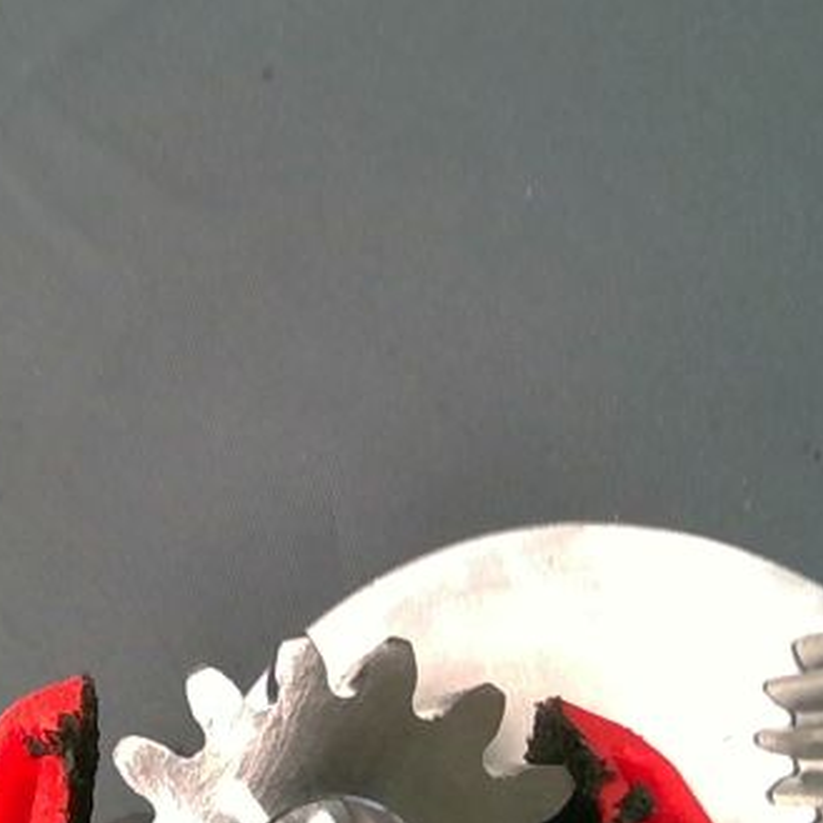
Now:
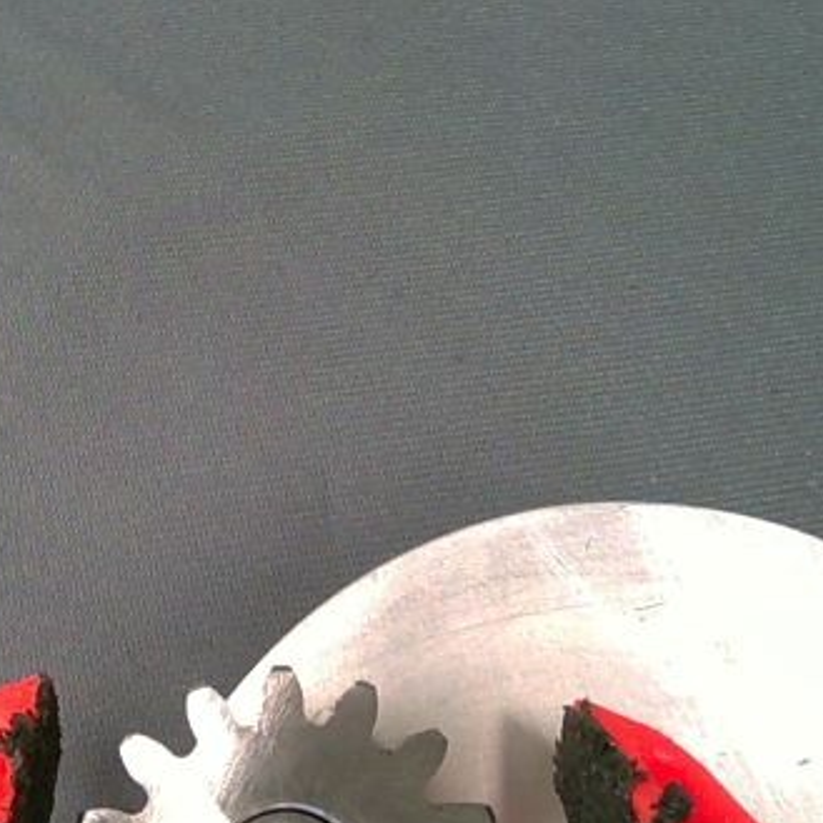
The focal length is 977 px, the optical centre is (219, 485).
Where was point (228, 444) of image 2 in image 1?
[251, 484]
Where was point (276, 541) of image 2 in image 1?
[292, 566]
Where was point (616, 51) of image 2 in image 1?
[581, 126]
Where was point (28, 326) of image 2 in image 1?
[82, 389]
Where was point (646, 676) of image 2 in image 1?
[598, 673]
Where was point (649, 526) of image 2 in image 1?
[602, 543]
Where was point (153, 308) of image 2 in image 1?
[186, 370]
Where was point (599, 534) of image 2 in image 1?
[560, 550]
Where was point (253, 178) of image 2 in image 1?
[267, 253]
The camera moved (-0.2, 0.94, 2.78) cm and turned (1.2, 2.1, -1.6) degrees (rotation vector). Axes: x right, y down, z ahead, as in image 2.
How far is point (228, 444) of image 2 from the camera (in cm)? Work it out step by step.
Match in image 1: (251, 484)
Lens distortion: small
With the camera's turn undone = (251, 484) rotated by (-1.2, -2.1, 1.6) degrees = (215, 505)
Shift in y = 505 − 444 = 61 px
Pixels from centre = 505 − 485 = 20 px
Depth = (focal length × move down − pixels from centre × move ahead) ÷ shift = (977 × 0.94 − 20 × 2.78) ÷ 61 = (918.38 − 55.6) ÷ 61 = 862.78 ÷ 61 = 14.1 cm
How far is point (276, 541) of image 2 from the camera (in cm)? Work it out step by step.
Match in image 1: (292, 566)
Lens distortion: small
With the camera's turn undone = (292, 566) rotated by (-1.2, -2.1, 1.6) degrees = (254, 588)
Shift in y = 588 − 541 = 47 px
Pixels from centre = 588 − 485 = 103 px
Depth = (focal length × move down − pixels from centre × move ahead) ÷ shift = (977 × 0.94 − 103 × 2.78) ÷ 47 = (918.38 − 286.34) ÷ 47 = 632.04 ÷ 47 = 13.4 cm
